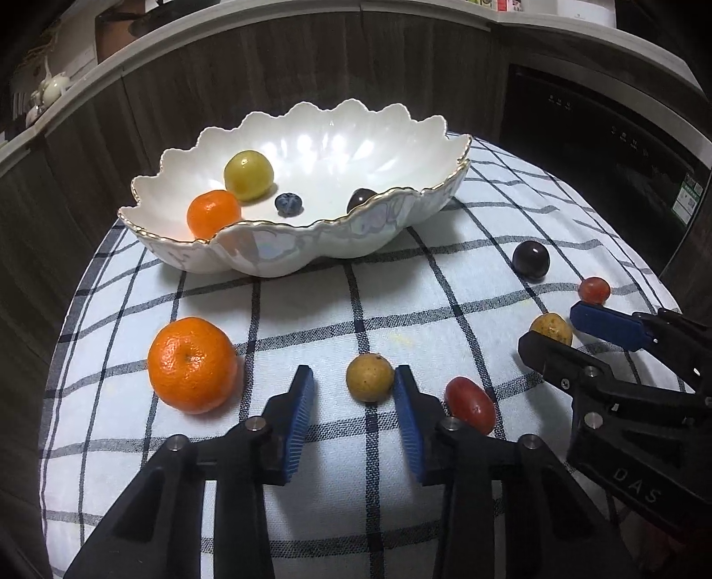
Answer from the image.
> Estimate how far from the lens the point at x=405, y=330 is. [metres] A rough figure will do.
Roughly 0.15 metres from the viewpoint.
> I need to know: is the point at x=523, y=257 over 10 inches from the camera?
No
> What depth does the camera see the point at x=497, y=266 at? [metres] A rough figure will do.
Roughly 0.17 metres from the viewpoint.
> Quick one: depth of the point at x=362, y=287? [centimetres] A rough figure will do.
About 17 centimetres.
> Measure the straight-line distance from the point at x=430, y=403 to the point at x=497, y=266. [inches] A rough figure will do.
Around 5 inches, point to point.
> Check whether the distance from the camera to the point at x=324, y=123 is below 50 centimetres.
Yes
